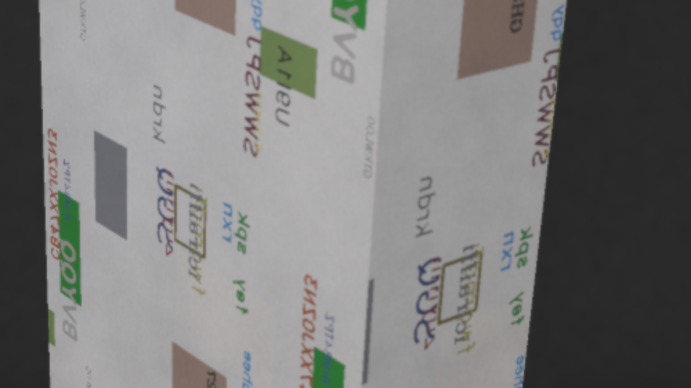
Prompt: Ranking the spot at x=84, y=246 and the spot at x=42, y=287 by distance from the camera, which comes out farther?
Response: The spot at x=42, y=287.

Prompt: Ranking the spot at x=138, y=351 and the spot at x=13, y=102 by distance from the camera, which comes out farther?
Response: The spot at x=13, y=102.

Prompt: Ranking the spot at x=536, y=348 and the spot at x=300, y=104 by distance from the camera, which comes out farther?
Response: The spot at x=536, y=348.

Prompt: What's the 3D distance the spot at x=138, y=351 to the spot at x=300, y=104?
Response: 7.6 cm.

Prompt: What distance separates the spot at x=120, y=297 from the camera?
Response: 29.4 cm.

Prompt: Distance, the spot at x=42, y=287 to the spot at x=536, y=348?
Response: 12.3 cm.

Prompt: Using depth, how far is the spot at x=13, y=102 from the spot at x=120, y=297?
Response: 8.7 cm.

